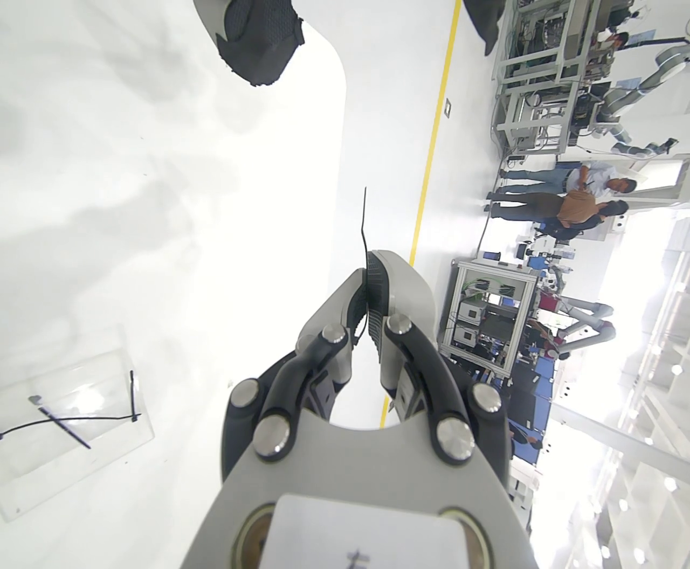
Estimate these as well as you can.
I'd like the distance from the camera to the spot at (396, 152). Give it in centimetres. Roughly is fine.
175
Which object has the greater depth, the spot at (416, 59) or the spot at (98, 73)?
spot at (416, 59)
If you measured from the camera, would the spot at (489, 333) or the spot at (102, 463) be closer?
spot at (102, 463)
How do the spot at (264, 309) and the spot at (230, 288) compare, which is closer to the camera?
spot at (230, 288)
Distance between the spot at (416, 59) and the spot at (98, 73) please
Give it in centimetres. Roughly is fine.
205
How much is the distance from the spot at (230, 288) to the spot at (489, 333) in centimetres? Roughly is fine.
339
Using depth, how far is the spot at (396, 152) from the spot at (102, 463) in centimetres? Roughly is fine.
189
